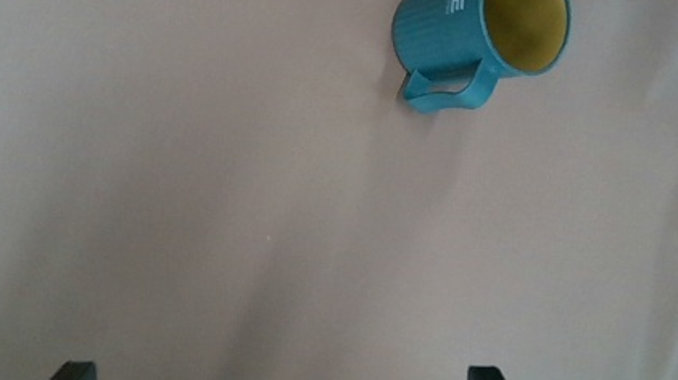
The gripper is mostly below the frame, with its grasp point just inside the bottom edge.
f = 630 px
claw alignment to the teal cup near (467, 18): 9.9 cm right, then 11.7 cm up
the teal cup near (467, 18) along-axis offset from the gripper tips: 23.2 cm
